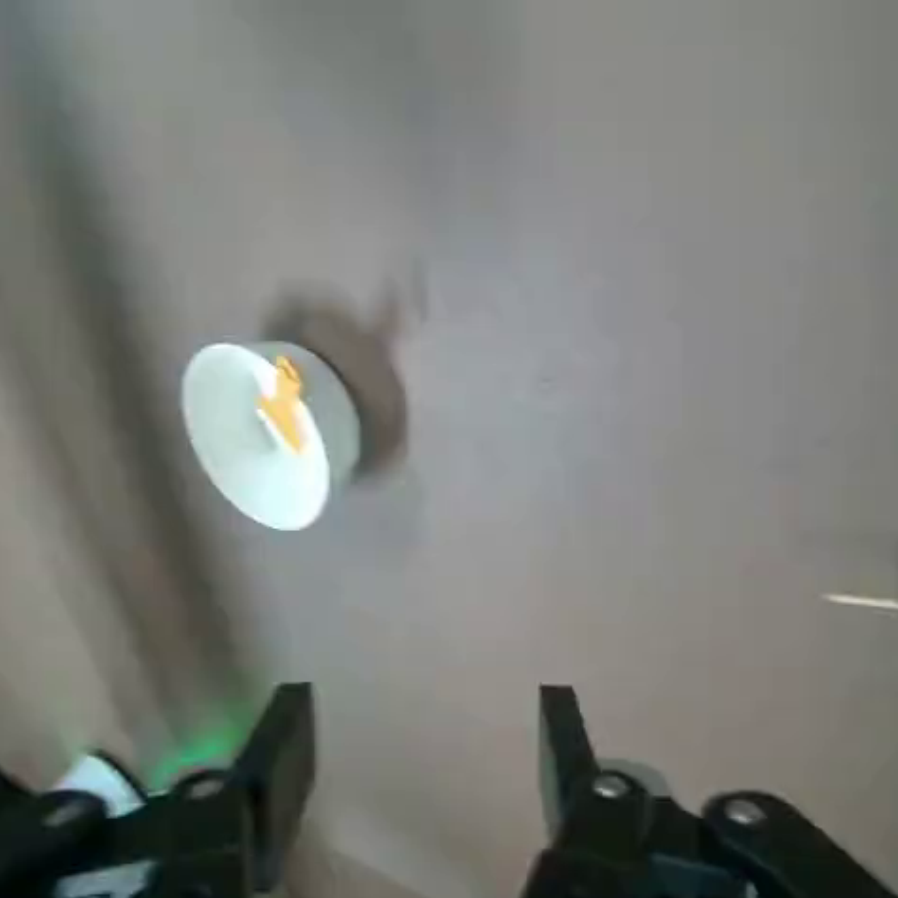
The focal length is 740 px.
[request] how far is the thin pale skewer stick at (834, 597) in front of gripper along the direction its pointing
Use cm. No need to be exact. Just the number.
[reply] 17
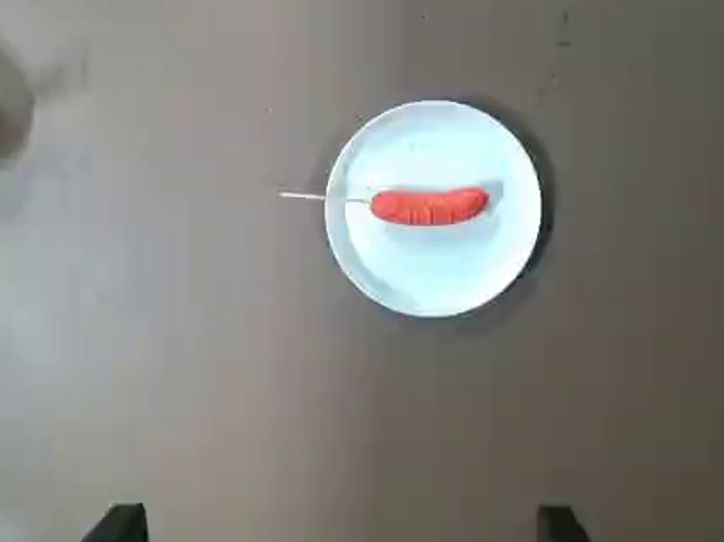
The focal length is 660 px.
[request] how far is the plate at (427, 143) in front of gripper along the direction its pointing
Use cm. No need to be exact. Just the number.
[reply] 43
